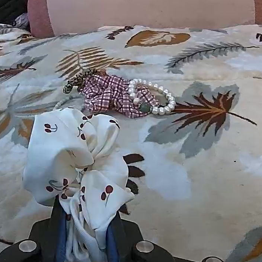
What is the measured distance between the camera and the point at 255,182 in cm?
18.9

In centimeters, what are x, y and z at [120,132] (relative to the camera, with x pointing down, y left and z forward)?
(0.2, 1.2, 25.8)

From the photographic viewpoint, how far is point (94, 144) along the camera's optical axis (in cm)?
11.7

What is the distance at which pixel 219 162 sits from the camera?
0.214 meters

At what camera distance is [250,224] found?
6.22 inches

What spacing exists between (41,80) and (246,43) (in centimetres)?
44.0

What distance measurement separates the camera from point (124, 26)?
61.1 centimetres

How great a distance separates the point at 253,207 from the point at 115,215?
138 millimetres

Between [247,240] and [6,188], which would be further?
[6,188]

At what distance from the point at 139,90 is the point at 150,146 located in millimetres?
85

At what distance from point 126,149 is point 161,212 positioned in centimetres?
8.2

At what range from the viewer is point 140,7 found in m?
0.578

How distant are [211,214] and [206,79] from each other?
0.738ft

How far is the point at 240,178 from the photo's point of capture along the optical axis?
19.5 centimetres

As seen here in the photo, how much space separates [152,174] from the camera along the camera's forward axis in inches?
8.10

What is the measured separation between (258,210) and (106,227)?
0.475 feet

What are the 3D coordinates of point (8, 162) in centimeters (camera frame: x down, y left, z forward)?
(3.4, 13.4, 22.6)

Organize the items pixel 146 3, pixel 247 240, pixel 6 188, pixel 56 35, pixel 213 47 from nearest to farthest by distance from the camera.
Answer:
pixel 247 240
pixel 6 188
pixel 213 47
pixel 146 3
pixel 56 35

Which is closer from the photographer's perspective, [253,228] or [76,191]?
[76,191]

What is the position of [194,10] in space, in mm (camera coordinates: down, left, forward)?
(-332, -194, 564)

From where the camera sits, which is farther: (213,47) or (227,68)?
(213,47)

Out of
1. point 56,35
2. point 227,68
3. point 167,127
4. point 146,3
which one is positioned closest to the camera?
point 167,127

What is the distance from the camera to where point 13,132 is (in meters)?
0.268
